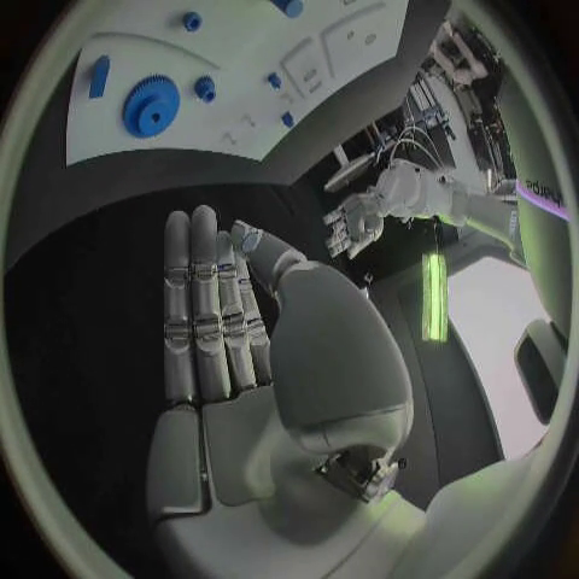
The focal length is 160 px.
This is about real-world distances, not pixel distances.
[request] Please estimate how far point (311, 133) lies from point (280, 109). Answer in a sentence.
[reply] My estimate is 20.5 cm.
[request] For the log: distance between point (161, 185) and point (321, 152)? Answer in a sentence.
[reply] The distance is about 61.4 cm.
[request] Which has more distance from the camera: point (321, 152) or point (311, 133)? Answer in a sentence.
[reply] Point (321, 152) is more distant.
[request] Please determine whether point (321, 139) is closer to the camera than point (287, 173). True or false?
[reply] true
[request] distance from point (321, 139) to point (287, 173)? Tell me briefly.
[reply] About 19.4 cm apart.
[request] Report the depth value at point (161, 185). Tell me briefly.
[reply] Roughly 21.6 cm from the viewpoint.
